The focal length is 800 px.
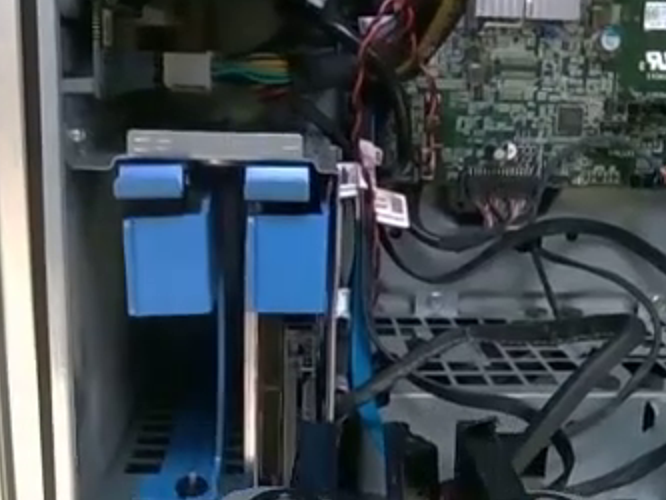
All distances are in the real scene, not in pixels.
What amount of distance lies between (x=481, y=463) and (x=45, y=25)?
133 mm

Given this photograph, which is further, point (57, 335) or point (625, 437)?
point (625, 437)

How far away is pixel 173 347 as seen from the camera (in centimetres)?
35.3

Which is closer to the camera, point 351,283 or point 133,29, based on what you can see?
point 133,29

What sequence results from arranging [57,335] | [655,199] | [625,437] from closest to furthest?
[57,335], [625,437], [655,199]

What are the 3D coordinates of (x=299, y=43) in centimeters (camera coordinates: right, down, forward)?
(-1.4, -8.5, 32.3)

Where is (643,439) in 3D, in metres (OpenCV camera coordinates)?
(0.111, 0.068, 0.287)

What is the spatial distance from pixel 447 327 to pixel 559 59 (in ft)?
0.41

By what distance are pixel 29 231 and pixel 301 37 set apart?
15.2 centimetres

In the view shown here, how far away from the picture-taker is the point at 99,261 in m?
0.23

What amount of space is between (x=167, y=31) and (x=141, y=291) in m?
0.10

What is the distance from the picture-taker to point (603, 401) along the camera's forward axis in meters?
0.28

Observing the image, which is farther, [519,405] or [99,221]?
[519,405]

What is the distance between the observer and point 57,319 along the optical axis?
19.4 cm

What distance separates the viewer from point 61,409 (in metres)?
0.20

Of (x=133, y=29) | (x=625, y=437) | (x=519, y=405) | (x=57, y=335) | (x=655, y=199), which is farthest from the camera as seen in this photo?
(x=655, y=199)

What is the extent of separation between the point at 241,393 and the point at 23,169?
0.17 metres

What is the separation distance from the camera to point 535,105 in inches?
13.24

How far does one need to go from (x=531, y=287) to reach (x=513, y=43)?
0.11 metres

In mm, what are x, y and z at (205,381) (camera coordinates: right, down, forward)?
(-54, 55, 340)

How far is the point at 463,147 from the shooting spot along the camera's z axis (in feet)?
1.11

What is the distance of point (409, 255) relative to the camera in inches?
14.13

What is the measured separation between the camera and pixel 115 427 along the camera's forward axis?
0.27 m
